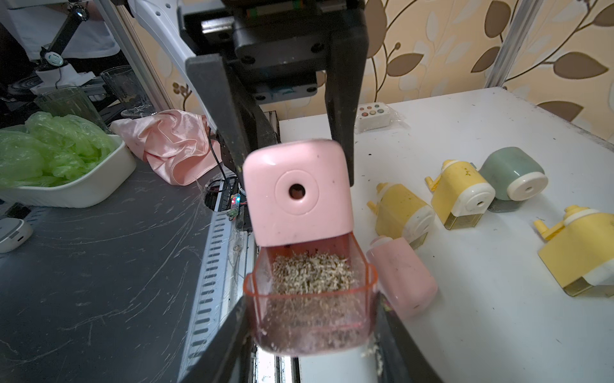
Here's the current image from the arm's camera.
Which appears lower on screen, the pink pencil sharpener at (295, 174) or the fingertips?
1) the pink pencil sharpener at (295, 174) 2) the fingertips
2)

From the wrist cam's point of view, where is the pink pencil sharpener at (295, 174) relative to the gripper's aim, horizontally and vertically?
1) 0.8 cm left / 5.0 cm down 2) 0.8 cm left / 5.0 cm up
2)

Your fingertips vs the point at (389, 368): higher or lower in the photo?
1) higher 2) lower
1)

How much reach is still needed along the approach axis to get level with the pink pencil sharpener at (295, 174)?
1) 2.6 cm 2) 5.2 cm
1)

